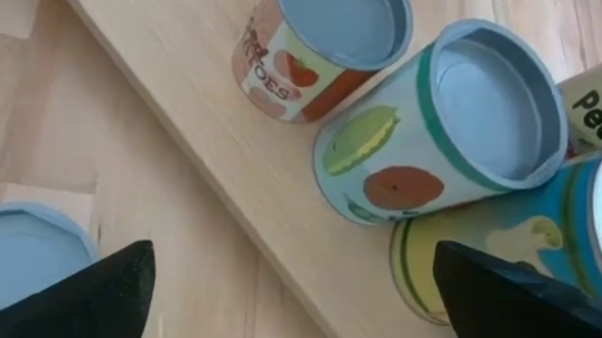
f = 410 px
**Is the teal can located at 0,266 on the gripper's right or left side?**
Left.

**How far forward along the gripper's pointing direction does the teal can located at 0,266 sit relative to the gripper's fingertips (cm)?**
5 centimetres.

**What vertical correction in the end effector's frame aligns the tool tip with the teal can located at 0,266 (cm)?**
Down 3 centimetres.

